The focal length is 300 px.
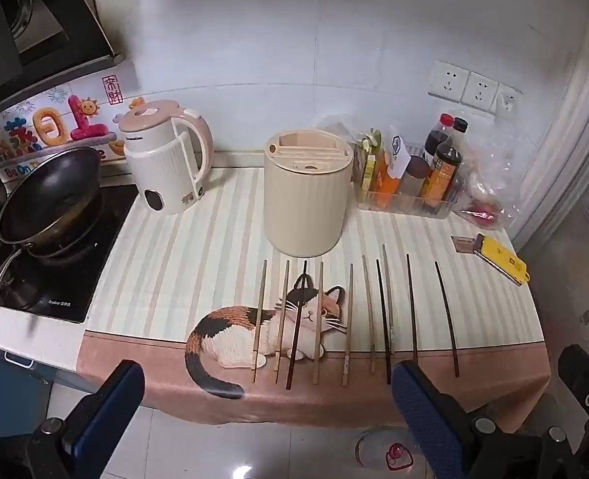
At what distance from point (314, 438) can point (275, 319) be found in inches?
26.56

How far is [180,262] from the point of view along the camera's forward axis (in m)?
0.433

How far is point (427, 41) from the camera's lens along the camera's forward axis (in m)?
0.426

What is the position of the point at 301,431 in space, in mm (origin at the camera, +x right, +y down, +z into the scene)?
(34, 612, 812)

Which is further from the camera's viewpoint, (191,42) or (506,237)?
(506,237)

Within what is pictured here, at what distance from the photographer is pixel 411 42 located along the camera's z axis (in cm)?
43.2

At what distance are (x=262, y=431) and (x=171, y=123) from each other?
89.8 centimetres

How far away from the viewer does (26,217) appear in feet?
1.449

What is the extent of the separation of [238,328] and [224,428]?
67.4cm

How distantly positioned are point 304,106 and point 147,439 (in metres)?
1.089

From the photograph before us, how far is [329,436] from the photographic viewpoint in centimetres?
80.3

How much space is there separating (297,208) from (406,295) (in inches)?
8.47

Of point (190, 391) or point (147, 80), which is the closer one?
point (190, 391)

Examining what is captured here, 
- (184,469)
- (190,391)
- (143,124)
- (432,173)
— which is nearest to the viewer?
(190,391)

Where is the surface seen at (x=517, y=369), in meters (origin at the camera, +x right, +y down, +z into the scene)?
(0.372, 0.194, 0.348)

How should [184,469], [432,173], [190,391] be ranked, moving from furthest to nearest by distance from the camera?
1. [184,469]
2. [432,173]
3. [190,391]

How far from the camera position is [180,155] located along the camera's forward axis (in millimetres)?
474

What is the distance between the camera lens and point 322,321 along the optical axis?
38.9cm

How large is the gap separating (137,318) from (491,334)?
55.1cm

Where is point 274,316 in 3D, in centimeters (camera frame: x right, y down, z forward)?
(-2.6, 10.3, 38.9)

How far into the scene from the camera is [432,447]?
0.214 feet

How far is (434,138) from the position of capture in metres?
0.528

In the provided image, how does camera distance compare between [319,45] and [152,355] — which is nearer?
[152,355]
